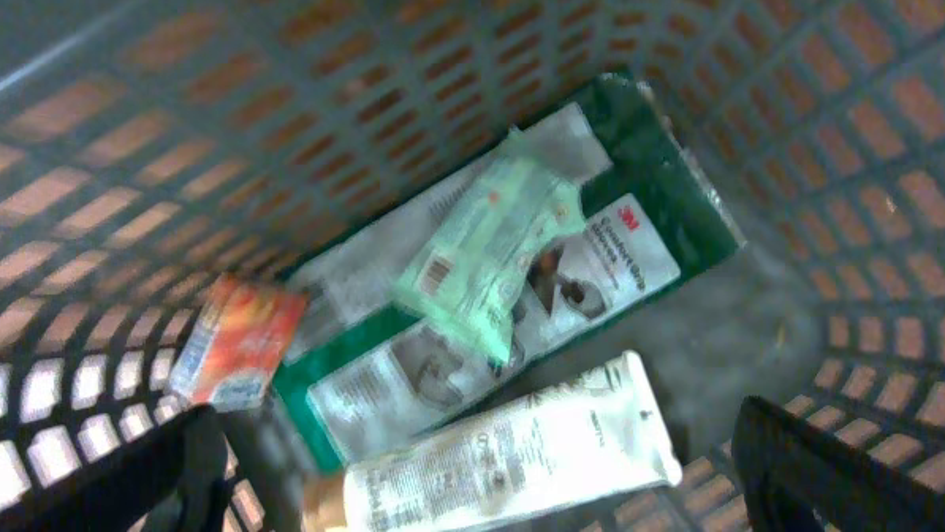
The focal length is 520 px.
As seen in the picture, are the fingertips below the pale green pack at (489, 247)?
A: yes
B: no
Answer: A
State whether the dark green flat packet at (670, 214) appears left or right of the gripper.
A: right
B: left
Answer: A
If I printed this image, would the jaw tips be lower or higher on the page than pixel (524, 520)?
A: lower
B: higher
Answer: B
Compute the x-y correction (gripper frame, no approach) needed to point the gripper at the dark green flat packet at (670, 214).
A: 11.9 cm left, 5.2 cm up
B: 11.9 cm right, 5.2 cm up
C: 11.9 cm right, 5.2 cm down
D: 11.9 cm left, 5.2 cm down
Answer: C
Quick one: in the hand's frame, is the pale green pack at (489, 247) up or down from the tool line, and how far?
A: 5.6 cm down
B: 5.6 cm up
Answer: A
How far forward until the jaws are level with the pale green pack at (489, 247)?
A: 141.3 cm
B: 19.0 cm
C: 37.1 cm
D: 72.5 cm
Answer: B
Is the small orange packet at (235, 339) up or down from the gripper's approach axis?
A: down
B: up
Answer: A
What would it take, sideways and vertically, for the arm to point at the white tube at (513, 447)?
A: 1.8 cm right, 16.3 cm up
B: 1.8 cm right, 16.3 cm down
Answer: B
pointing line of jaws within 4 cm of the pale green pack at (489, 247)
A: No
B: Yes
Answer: A
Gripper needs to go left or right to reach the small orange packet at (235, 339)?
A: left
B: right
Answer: A
